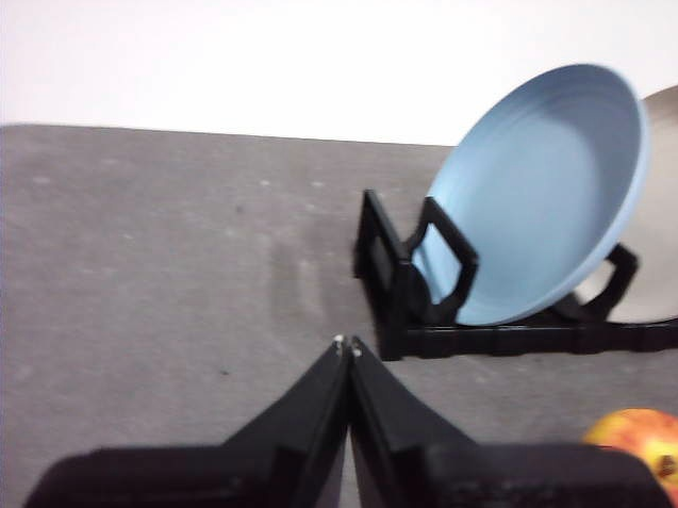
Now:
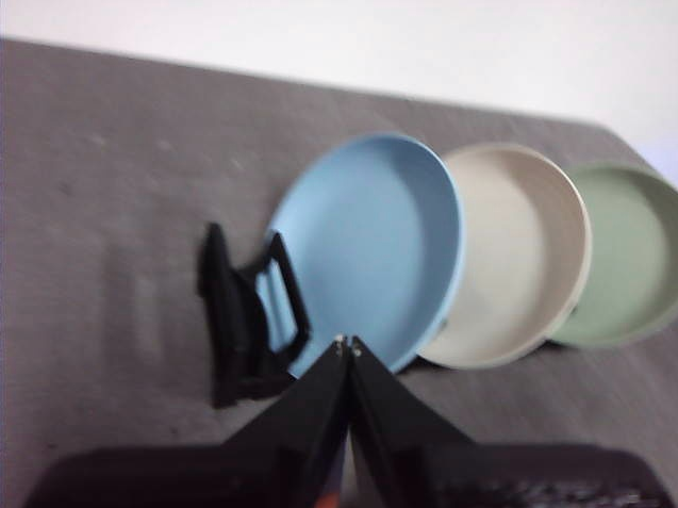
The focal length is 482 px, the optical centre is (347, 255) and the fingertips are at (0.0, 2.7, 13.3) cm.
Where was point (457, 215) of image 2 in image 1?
[638, 129]
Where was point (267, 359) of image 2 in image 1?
[432, 309]
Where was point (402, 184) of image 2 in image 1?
[570, 129]
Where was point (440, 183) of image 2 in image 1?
[617, 103]
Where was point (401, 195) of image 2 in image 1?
[570, 139]
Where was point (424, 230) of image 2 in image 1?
[596, 164]
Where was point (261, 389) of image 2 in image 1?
[423, 347]
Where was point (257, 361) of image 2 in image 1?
[419, 315]
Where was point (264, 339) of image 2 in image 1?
[425, 295]
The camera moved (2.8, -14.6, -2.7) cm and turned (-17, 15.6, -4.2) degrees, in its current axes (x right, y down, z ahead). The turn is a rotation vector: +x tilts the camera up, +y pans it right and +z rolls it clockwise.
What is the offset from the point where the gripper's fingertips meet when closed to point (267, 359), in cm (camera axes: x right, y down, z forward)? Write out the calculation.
In image 1: (432, 309)
Lens distortion: small
Corrected for the turn = (432, 309) rotated by (17, -15.6, 4.2) degrees = (300, 165)
Disparity in y = 165 - 359 = -194 px
Pixels from centre = 165 - 255 = -90 px
Depth = (focal length · move down - pixels from centre · move ahead) / disparity = (482 · (-14.6) - (-90) · (-2.7)) / (-194) = (-7037.2 - 243) / (-194) = -7280.2 / (-194) = 37.5 cm
Right of the camera = (x - centre x) · depth / focal length = (267 - 347) · 37.5 / 482 = -6.2 cm
Down from the camera = (y - centre y) · depth / focal length = (359 - 255) · 37.5 / 482 = 8.1 cm
From the fingertips = (right, down, depth) - fingertips = (-6.2, 8.1, 37.5) - (0.0, 2.7, 13.3) = (-6.2, 5.4, 24.2) cm
Between the fingers? no
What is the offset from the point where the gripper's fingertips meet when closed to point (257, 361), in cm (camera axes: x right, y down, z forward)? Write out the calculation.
In image 1: (419, 315)
Lens distortion: small
Corrected for the turn = (419, 315) rotated by (17, -15.6, 4.2) degrees = (287, 170)
Disparity in y = 170 - 361 = -191 px
Pixels from centre = 170 - 255 = -85 px
Depth = (focal length · move down - pixels from centre · move ahead) / disparity = (482 · (-14.6) - (-85) · (-2.7)) / (-191) = (-7037.2 - 229.5) / (-191) = -7266.7 / (-191) = 38.0 cm
Right of the camera = (x - centre x) · depth / focal length = (257 - 347) · 38.0 / 482 = -7.1 cm
Down from the camera = (y - centre y) · depth / focal length = (361 - 255) · 38.0 / 482 = 8.4 cm
From the fingertips = (right, down, depth) - fingertips = (-7.1, 8.4, 38.0) - (0.0, 2.7, 13.3) = (-7.1, 5.7, 24.7) cm
Between the fingers? no
